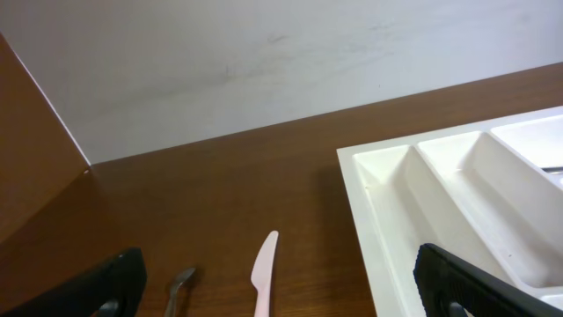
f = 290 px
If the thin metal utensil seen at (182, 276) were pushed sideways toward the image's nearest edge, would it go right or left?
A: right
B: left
B
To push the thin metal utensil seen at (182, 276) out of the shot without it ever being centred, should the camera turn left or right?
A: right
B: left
A
